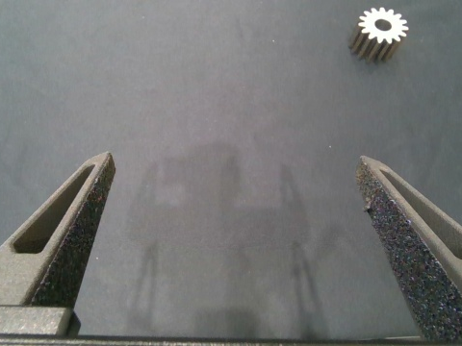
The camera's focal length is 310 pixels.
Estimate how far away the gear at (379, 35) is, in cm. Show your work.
True size ≈ 3.9 cm
Endpoints: (358, 24), (398, 46)
Size in the image = √((398 - 358)² + (46 - 24)²) = 46 px
Depth = focal length · true size / size in the image = 310 · 3.9 / 46 = 26.3 cm
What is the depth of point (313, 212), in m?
0.237
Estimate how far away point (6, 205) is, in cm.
24.3
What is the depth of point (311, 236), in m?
0.230
